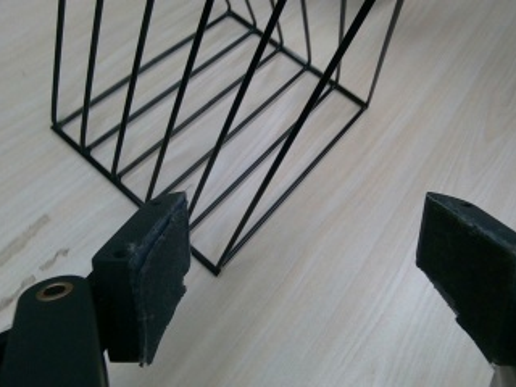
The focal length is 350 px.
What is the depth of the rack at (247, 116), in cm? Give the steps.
Actual span: about 21.0 cm
Opposite edges: (62, 137), (341, 137)
Span in pixels = 341 - 62 = 279 px
Depth = focal length * actual span / span in pixels = 350 * 21.0 / 279 = 26.3 cm
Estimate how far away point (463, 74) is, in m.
0.345
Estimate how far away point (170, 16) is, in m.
0.318
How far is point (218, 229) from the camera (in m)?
0.239
